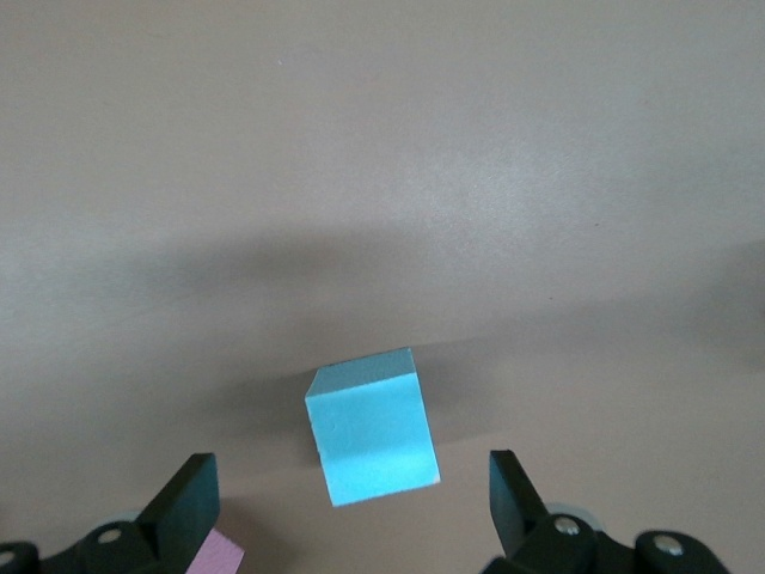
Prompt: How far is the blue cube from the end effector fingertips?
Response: 74 millimetres

